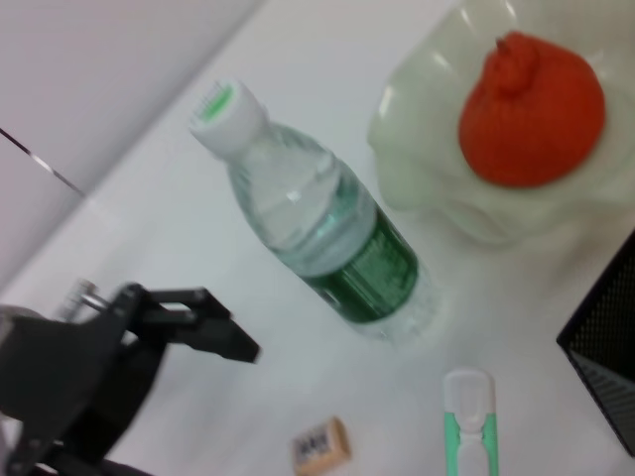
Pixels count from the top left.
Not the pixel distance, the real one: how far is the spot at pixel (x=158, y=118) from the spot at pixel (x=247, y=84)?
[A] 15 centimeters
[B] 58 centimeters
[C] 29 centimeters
A
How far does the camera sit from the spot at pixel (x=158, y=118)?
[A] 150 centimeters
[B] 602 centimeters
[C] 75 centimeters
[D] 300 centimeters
C
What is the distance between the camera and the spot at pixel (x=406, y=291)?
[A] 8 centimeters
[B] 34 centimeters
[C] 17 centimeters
B
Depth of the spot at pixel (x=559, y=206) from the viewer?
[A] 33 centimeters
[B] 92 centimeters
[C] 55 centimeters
A
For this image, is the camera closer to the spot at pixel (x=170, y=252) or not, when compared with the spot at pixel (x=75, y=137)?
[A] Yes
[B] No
A
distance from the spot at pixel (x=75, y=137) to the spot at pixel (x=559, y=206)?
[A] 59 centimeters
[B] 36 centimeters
A
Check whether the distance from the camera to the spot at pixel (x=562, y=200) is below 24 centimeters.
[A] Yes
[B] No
B
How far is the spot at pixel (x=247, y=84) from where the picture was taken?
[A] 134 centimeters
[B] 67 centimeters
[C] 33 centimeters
B
